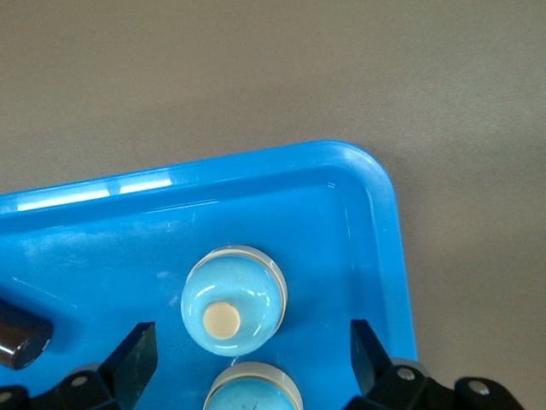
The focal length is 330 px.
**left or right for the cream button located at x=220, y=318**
Left

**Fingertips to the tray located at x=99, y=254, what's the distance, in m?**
0.125 m

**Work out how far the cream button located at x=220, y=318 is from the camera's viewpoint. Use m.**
0.172 m

